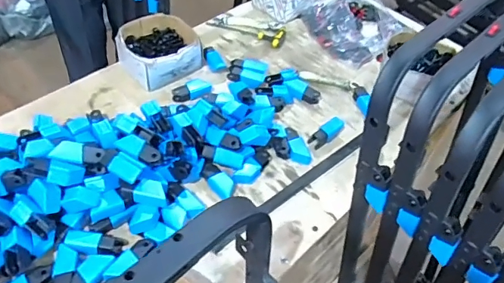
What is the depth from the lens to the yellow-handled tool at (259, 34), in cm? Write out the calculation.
Edge pixels: (206, 24), (286, 31)
Physical size parallel to the image plane ≈ 20.8 cm
Size in the image = √((286 - 206)² + (31 - 24)²) = 80 px
Focal length ≈ 430 px
Distance = focal length · physical size / size in the image = 430 · 20.8 / 80 = 111.8 cm
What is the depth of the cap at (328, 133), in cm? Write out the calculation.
Edge pixels: (310, 144), (340, 118)
Physical size parallel to the image plane ≈ 8.1 cm
Size in the image = √((340 - 310)² + (144 - 118)²) = 40 px
Distance = focal length · physical size / size in the image = 430 · 8.1 / 40 = 87.1 cm
